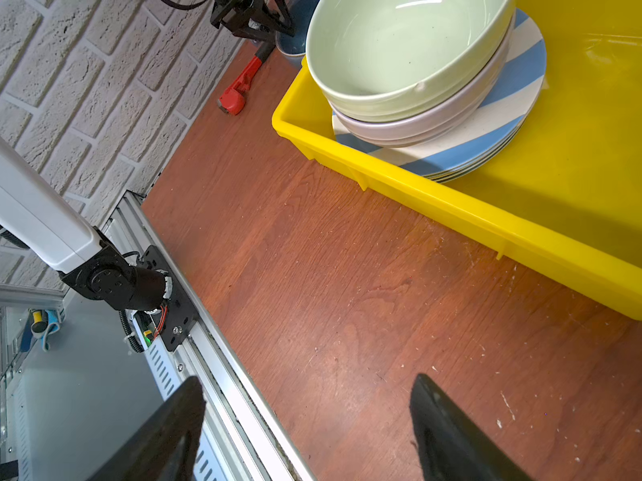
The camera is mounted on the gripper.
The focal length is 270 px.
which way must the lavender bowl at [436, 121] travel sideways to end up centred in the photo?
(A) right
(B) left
(B)

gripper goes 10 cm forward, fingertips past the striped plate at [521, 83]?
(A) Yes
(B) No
(B)

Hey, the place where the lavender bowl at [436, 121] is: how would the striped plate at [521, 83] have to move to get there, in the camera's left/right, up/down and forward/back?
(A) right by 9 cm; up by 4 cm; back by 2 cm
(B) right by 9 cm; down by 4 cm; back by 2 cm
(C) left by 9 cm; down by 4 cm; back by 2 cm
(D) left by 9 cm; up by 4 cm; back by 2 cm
(C)

